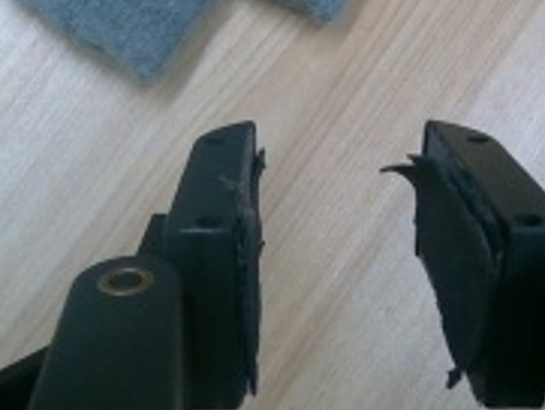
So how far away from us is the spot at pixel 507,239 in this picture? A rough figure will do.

It's roughly 8cm from the lens.

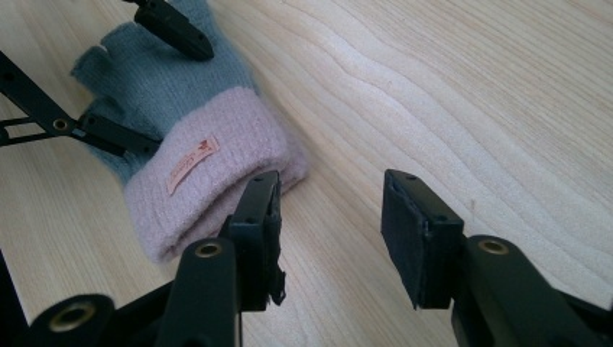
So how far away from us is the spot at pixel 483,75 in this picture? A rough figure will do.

It's roughly 16cm from the lens.

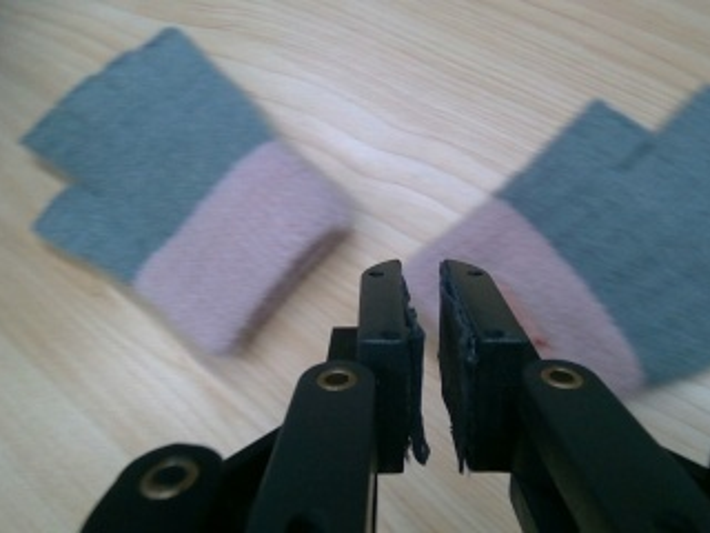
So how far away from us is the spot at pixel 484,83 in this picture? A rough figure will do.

It's roughly 21cm from the lens.

